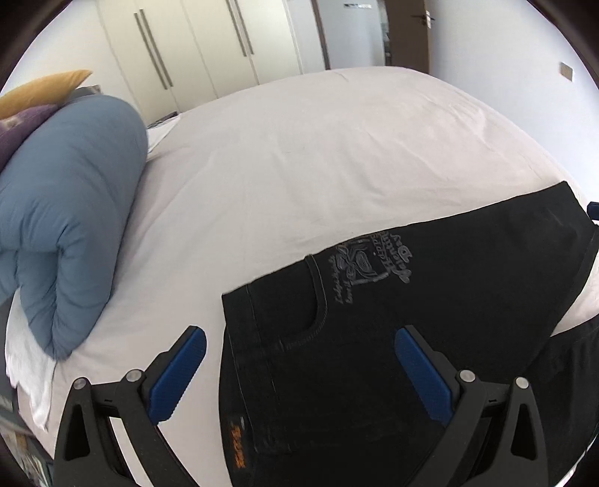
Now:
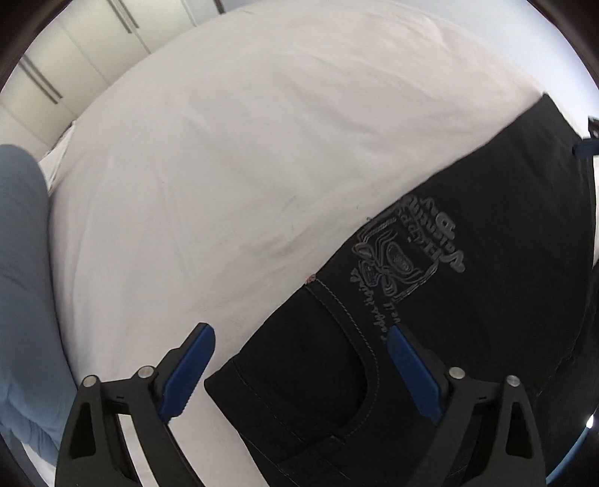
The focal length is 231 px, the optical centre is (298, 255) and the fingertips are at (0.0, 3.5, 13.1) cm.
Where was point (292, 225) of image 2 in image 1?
[313, 232]
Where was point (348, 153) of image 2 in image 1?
[360, 203]
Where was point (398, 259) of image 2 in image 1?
[362, 261]
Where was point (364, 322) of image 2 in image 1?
[327, 286]
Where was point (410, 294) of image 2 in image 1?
[364, 283]
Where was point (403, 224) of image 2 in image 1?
[373, 244]
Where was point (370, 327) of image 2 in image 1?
[330, 289]
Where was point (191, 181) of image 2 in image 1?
[264, 193]
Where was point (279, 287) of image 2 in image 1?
[291, 259]
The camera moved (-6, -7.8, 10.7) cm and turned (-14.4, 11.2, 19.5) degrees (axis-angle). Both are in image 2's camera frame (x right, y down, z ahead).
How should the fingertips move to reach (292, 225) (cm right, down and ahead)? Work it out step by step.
Same point in image 1: (313, 232)
Lens distortion: small
Corrected for the turn = (313, 232) rotated by (14.4, -11.2, -19.5) degrees = (248, 175)
Shift in y = 175 - 225 = -50 px
Pixels from centre = 175 - 255 = -80 px
Depth = (focal length * move down - pixels from centre * move ahead) / shift = (231 * (-7.8) - (-80) * 10.7) / (-50) = (-1801.8 - (-856)) / (-50) = -945.8 / (-50) = 18.9 cm
Right of the camera = (x - centre x) * depth / focal length = (292 - 298) * 18.9 / 231 = -0.5 cm
Down from the camera = (y - centre y) * depth / focal length = (225 - 255) * 18.9 / 231 = -2.5 cm
From the fingertips = (right, down, depth) - fingertips = (-0.5, -2.5, 18.9) - (0.0, 3.5, 13.1) = (-0.5, -6.0, 5.8) cm
Would the fingertips close on that exact spot? no
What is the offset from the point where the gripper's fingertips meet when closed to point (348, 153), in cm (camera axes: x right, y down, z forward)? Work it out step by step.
Same point in image 1: (360, 203)
Lens distortion: small
Corrected for the turn = (360, 203) rotated by (14.4, -11.2, -19.5) degrees = (285, 128)
Shift in x = 285 - 348 = -63 px
Pixels from centre = 285 - 298 = -13 px
Depth = (focal length * move right - pixels from centre * move ahead) / shift = (231 * (-6) - (-13) * 10.7) / (-63) = (-1386 - (-139.1)) / (-63) = -1246.9 / (-63) = 19.8 cm
Right of the camera: about 4.7 cm
Down from the camera: about -9.6 cm
From the fingertips = (right, down, depth) - fingertips = (4.7, -9.6, 19.8) - (0.0, 3.5, 13.1) = (4.7, -13.1, 6.7) cm
Would the fingertips close on that exact spot? no
